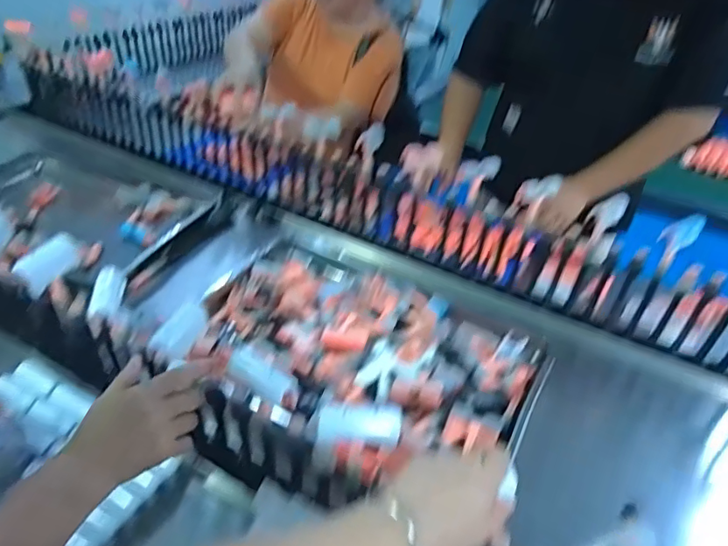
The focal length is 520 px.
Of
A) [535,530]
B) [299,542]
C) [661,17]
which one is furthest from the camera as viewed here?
[535,530]

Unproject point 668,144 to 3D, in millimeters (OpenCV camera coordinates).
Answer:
(608, -256, 1047)

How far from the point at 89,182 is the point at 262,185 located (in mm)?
658

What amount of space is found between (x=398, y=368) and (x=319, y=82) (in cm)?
96.6

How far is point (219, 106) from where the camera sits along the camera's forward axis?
1.170m

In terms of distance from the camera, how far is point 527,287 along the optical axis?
1.050m

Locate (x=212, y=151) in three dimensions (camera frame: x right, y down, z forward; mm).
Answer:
(-380, -303, 1312)

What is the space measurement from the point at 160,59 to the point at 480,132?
4.485 feet

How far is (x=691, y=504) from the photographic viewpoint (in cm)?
101.0

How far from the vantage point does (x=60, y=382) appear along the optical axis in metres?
0.765

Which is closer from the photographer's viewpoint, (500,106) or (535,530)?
(535,530)

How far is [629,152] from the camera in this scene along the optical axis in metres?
1.065

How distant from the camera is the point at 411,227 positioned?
1126 millimetres

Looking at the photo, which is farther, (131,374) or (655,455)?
(655,455)

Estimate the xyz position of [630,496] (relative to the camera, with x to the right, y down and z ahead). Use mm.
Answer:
(532, 447, 1048)

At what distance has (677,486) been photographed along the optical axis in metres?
1.015

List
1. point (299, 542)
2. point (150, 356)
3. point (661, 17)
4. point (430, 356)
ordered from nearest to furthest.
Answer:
point (299, 542)
point (150, 356)
point (430, 356)
point (661, 17)

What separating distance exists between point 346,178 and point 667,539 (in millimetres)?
981

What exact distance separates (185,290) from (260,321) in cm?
45.0

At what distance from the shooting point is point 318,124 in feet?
3.602

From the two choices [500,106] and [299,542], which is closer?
[299,542]

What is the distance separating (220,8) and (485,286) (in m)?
1.756

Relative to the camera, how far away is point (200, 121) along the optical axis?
4.102ft
